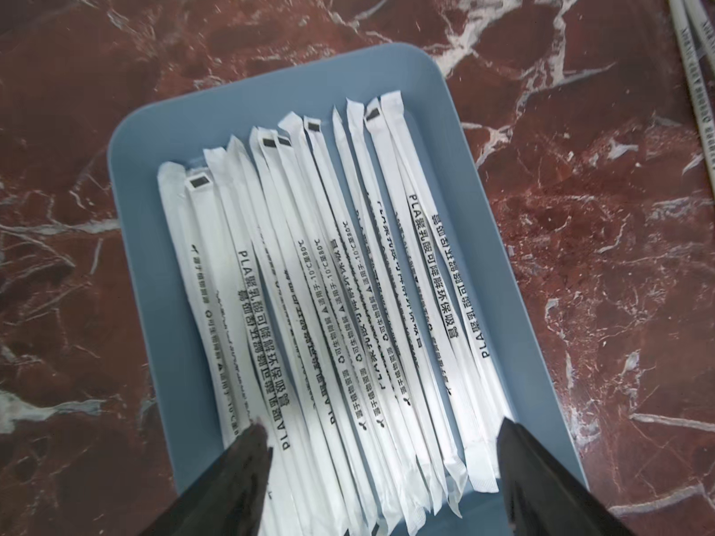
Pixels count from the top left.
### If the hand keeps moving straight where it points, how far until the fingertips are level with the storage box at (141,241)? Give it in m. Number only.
0.083

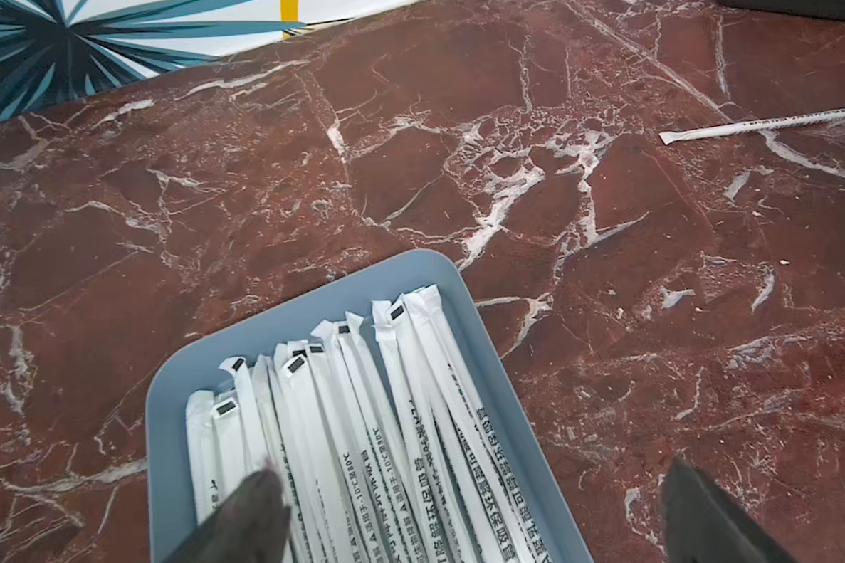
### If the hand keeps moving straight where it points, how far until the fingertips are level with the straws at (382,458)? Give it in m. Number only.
0.120

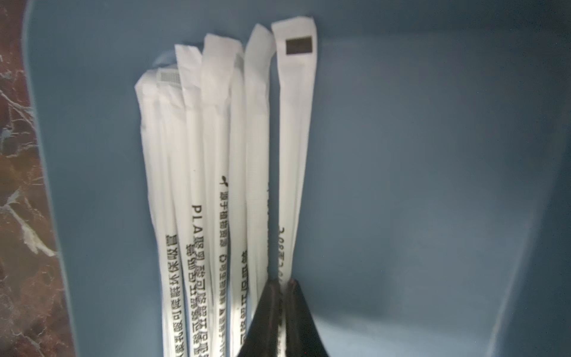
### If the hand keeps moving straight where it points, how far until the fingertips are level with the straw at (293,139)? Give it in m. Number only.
0.018

